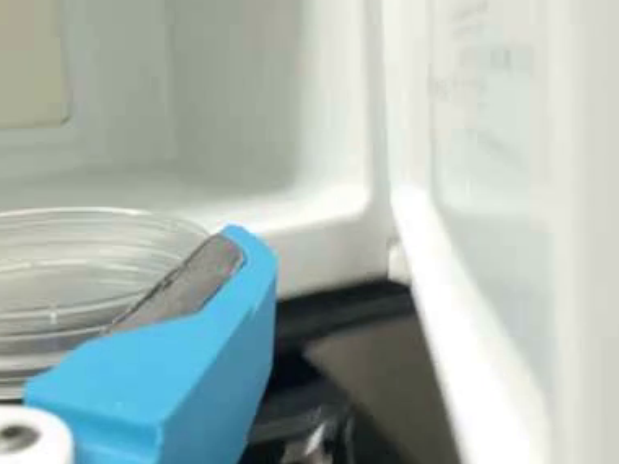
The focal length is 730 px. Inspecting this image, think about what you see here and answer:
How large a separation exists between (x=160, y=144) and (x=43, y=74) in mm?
98

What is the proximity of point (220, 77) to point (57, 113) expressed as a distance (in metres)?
0.137

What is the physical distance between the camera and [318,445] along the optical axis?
31.5 cm

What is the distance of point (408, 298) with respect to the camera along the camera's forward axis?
339mm

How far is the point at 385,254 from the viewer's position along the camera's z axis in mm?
336

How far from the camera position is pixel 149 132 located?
0.537 meters

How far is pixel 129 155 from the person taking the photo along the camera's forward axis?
53.6 cm

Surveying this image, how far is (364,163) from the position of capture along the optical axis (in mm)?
330

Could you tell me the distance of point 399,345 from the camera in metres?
0.369

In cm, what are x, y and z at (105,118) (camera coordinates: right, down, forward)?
(-15.0, -8.3, 52.4)

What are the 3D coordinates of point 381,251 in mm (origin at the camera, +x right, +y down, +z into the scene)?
(32, 9, 335)

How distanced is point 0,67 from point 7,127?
0.042 meters

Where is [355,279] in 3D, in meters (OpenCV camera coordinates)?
(0.021, 0.021, 0.334)

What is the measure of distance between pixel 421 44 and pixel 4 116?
1.073 ft

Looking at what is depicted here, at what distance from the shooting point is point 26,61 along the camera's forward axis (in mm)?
499

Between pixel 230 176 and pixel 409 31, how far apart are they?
188 millimetres

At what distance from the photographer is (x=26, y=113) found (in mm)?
506
